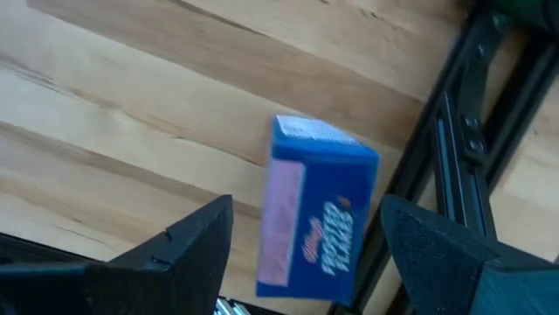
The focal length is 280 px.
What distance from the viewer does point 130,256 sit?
6.2 cm

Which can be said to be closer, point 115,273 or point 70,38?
point 115,273

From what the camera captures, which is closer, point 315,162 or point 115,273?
point 115,273

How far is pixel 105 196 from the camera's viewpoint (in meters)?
0.23

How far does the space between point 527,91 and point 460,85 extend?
5.9 centimetres

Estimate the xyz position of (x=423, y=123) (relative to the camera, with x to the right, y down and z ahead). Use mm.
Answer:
(112, -28, 229)

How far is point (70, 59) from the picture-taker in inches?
8.27

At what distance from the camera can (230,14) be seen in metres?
0.21

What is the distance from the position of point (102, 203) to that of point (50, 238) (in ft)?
0.19

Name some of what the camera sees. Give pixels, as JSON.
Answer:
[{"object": "lone blue box", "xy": [318, 213]}]

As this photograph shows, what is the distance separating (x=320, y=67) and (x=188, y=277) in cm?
19.0

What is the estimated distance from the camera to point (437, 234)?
0.238 ft

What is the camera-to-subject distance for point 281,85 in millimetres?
222

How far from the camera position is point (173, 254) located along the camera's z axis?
6.2 centimetres

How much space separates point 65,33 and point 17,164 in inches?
4.42

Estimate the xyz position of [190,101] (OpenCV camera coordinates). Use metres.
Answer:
(-0.073, -0.044, 0.221)

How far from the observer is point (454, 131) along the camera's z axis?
19.2cm
